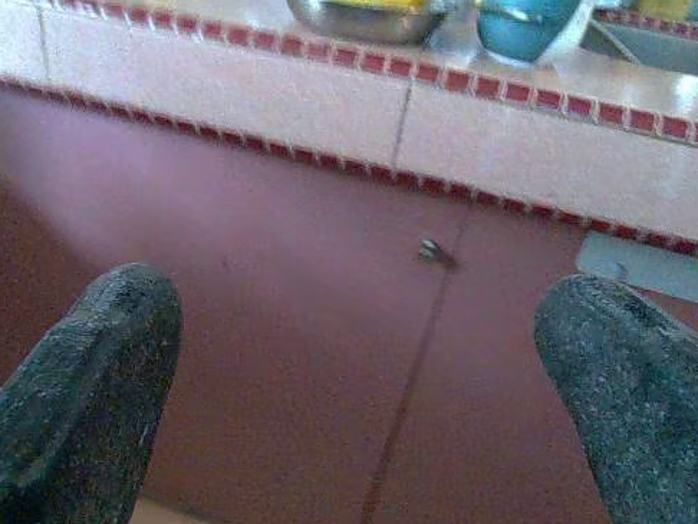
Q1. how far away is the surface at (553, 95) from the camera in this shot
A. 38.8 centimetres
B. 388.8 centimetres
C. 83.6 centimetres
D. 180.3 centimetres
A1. A

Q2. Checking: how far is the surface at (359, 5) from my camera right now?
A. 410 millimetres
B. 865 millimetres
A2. A

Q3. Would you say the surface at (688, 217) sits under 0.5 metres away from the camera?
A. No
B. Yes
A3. B

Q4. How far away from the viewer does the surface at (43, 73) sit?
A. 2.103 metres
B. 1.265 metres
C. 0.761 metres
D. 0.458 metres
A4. D

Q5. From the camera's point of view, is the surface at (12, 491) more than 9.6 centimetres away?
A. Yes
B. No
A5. B

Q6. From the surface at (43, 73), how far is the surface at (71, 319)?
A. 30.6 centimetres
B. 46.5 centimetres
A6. B

